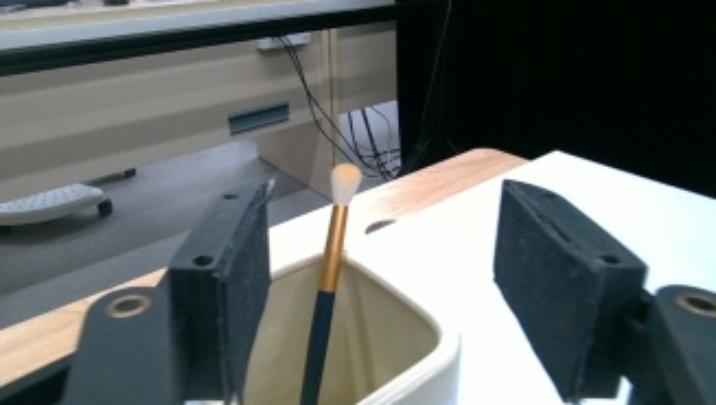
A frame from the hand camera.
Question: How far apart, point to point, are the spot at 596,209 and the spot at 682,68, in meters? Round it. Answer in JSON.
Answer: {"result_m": 0.81}

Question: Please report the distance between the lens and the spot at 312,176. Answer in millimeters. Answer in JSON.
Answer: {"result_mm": 1838}

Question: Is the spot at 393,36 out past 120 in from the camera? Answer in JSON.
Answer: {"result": false}

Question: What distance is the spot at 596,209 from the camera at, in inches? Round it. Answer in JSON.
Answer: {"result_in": 18}

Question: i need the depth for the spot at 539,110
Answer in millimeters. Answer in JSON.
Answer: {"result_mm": 1353}

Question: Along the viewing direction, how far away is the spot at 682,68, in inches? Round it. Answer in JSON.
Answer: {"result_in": 41}

